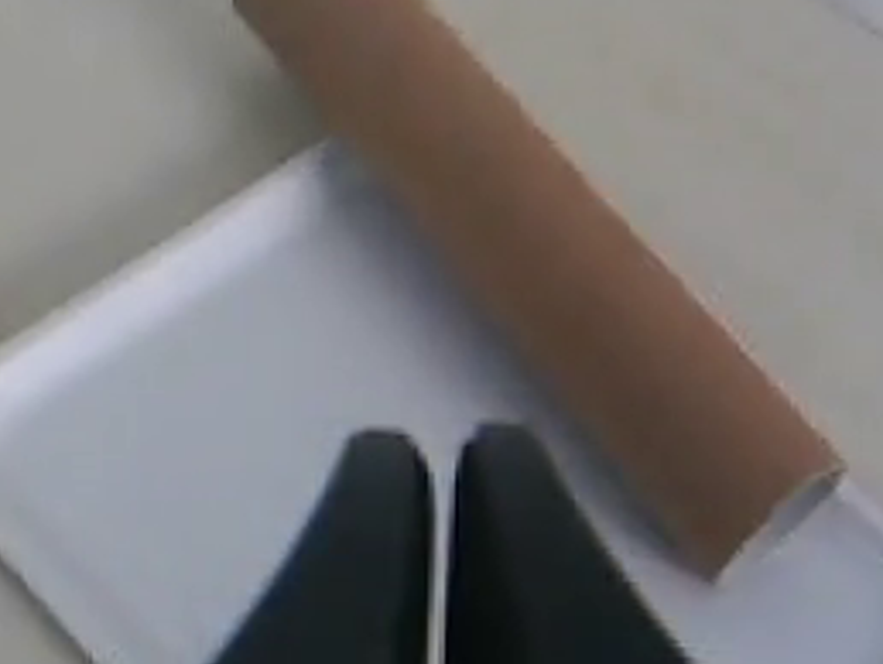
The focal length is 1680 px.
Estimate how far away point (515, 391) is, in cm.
52.0
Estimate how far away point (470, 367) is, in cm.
52.3
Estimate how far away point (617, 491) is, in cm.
50.4
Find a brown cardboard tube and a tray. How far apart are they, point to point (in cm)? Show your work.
Brown cardboard tube: pixel (713, 446), depth ≈ 46.7 cm
Tray: pixel (142, 446), depth ≈ 48.3 cm
Offset in the image plane ≈ 16.1 cm
Depth offset = 48.3 - 46.7 = 1.6 cm
Straight-line distance = √(offset in the image plane² + depth offset²) = √(16.1² + 1.6²) = 16.2 cm
